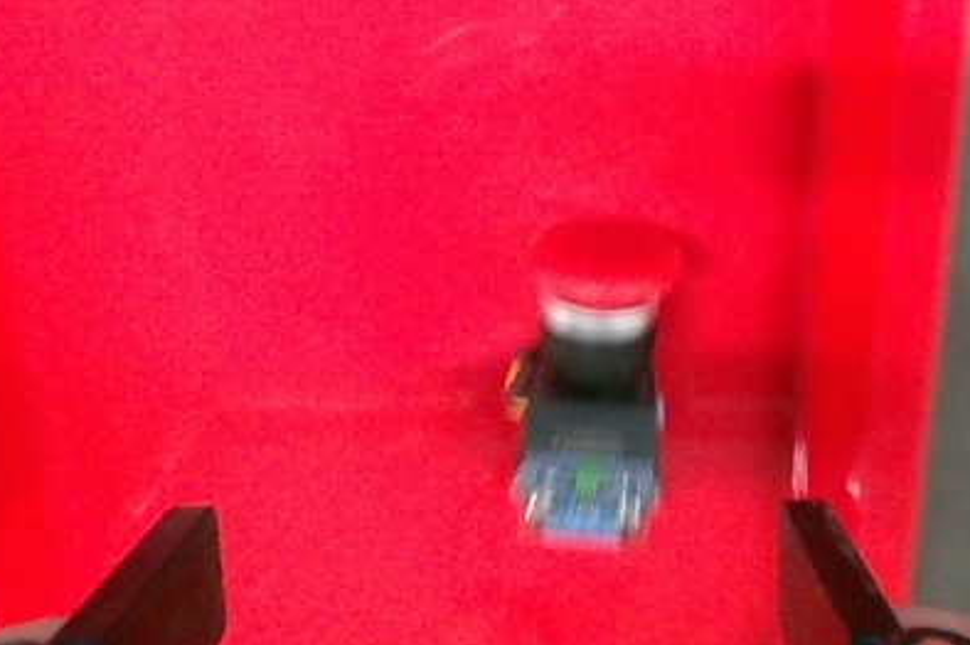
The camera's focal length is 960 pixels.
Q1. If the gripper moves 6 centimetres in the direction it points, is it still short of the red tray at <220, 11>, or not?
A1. yes

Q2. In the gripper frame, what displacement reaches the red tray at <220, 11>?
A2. left 7.5 centimetres, up 10.4 centimetres and forward 8.1 centimetres

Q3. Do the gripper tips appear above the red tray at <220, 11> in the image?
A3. no

